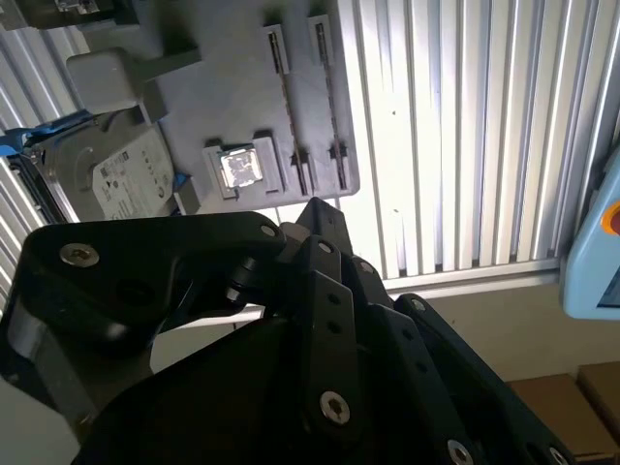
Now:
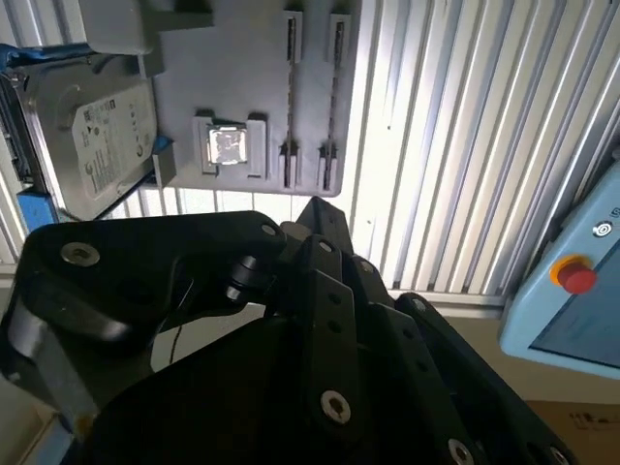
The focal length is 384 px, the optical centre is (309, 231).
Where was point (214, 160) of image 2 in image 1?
[231, 184]
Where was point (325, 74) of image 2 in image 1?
[317, 76]
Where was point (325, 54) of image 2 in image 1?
[311, 58]
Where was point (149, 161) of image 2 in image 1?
[172, 199]
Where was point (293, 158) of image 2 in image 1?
[304, 165]
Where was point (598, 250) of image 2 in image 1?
out of view
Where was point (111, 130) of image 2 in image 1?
[129, 179]
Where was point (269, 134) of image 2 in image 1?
[277, 147]
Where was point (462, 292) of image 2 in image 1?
[510, 261]
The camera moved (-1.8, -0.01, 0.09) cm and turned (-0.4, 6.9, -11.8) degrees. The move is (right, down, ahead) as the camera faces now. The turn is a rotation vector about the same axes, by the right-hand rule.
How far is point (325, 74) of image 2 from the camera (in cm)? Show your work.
Match in image 1: (317, 76)
Lens distortion: small
Without the rotation = (317, 76) rotated by (0.4, -6.9, 11.8) degrees = (303, 73)
Parallax in x = 303 - 325 = -22 px
Pixels from centre = 303 - 309 = -6 px
Depth = (focal length × move right - pixels from centre × move ahead) / parallax = (384 × (-1.8) - (-6) × 0.09) / (-22) = (-691.2 - (-0.54)) / (-22) = -690.66 / (-22) = 31.4 cm
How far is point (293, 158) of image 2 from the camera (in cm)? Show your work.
Match in image 1: (304, 165)
Lens distortion: small
Without the rotation = (304, 165) rotated by (0.4, -6.9, 11.8) degrees = (272, 157)
Parallax in x = 272 - 293 = -21 px
Pixels from centre = 272 - 309 = -37 px
Depth = (focal length × move right - pixels from centre × move ahead) / parallax = (384 × (-1.8) - (-37) × 0.09) / (-21) = (-691.2 - (-3.33)) / (-21) = -687.87 / (-21) = 32.8 cm
